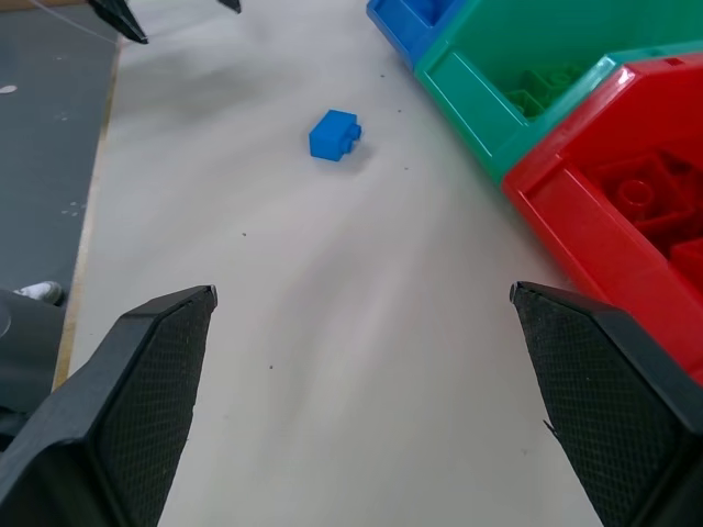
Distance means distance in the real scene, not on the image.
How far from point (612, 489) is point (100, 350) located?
82 mm

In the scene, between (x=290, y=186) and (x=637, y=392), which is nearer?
(x=637, y=392)

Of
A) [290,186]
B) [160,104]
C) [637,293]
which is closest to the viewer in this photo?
[637,293]

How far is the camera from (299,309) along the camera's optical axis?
19.8cm

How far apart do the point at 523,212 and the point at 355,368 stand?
103 mm

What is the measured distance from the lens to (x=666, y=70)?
16.8 centimetres

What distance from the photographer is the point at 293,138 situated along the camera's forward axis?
288 mm

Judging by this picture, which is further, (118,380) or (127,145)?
(127,145)

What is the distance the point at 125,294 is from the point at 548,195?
19.7 cm

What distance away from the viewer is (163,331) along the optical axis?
0.073 m

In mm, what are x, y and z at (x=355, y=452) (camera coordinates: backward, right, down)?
(-155, 3, 68)

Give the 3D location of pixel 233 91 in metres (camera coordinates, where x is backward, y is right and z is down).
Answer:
(-0.330, -0.086, -0.130)

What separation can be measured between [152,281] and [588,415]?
0.631ft

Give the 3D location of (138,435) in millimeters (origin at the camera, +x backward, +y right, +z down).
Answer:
(-63, -30, 25)

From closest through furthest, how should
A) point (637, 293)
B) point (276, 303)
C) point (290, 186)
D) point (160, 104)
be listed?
point (637, 293), point (276, 303), point (290, 186), point (160, 104)

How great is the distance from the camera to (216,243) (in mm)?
226

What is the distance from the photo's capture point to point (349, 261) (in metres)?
0.215

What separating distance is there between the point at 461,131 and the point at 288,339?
145mm

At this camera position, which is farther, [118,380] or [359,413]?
[359,413]

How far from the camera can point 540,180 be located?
189 millimetres

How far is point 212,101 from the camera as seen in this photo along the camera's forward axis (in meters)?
0.321

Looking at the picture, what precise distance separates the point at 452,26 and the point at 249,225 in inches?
6.69

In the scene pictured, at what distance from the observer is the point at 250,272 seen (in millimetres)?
213
